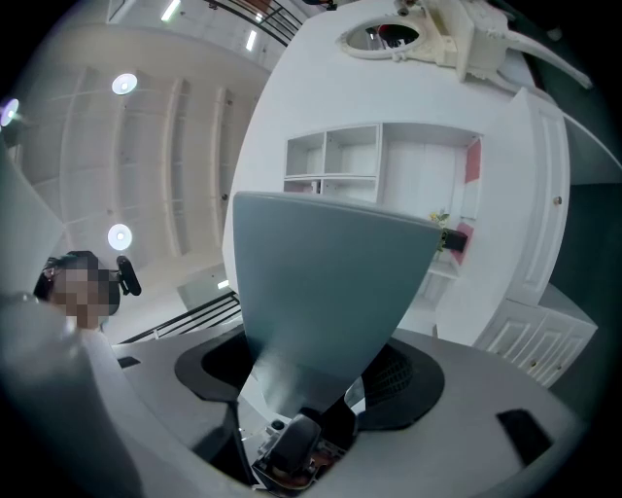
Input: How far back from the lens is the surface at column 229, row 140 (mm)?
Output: 4042 mm.
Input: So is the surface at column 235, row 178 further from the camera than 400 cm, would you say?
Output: No.
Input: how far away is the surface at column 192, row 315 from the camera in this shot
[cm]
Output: 238.7 cm.
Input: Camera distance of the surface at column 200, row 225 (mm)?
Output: 4176 mm.
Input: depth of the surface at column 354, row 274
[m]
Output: 0.052 m.
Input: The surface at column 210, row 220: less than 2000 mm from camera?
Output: No.
